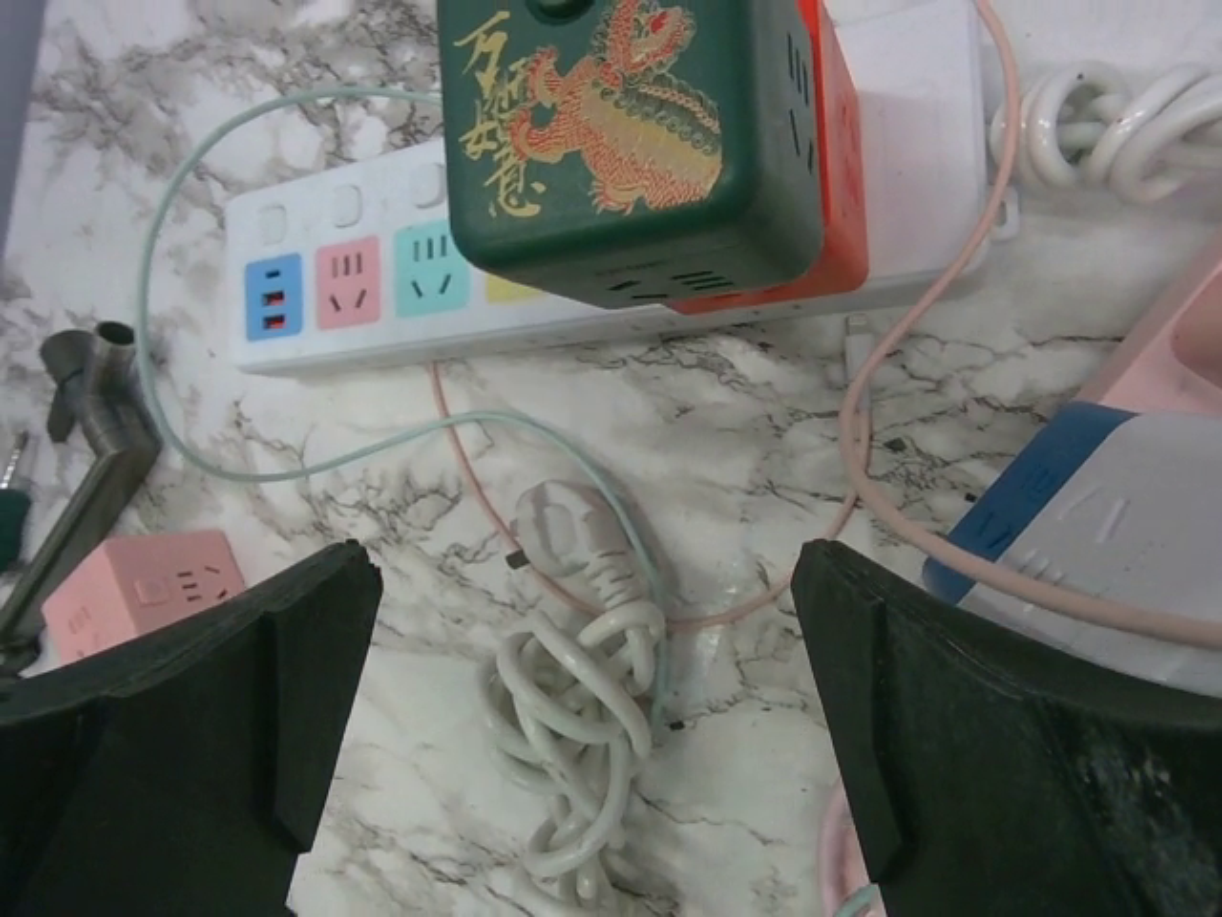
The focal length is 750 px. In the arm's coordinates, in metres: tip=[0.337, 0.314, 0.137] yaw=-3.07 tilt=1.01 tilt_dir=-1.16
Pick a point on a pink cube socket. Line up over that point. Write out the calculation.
Pink cube socket: pixel (138, 583)
Where the gripper would land: (761, 536)
Gap right in the image ≈ -0.266 m
Gap up in the image ≈ -0.022 m
Image right, in the arm's axes = (cos(yaw), sin(yaw)) = (cos(-3.07), sin(-3.07)) = (-0.997, -0.072)
Image up, in the arm's axes = (-sin(yaw), cos(yaw)) = (0.072, -0.997)
Move = gap right × image right + gap up × image up = -0.266 × (-0.997, -0.072) + (-0.022) × (0.072, -0.997) = (0.264, 0.041) m
Goal = tip + move = (0.337, 0.314) + (0.264, 0.041) = (0.601, 0.355) m
Length of the move = √(0.264² + 0.041²) = 0.267 m
Lined up already (within 0.02 m)? 0.267 ≥ 0.02, so no
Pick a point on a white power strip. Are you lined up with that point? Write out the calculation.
White power strip: pixel (350, 276)
Where the gripper would land: (761, 536)
Gap right in the image ≈ -0.152 m
Gap up in the image ≈ 0.102 m
Image right, in the arm's axes = (cos(yaw), sin(yaw)) = (cos(-3.07), sin(-3.07)) = (-0.997, -0.072)
Image up, in the arm's axes = (-sin(yaw), cos(yaw)) = (0.072, -0.997)
Move = gap right × image right + gap up × image up = -0.152 × (-0.997, -0.072) + 0.102 × (0.072, -0.997) = (0.159, -0.091) m
Goal = tip + move = (0.337, 0.314) + (0.159, -0.091) = (0.496, 0.223) m
Length of the move = √(0.159² + (-0.091)²) = 0.183 m
Lined up (within 0.02 m)? 0.183 ≥ 0.02, so no
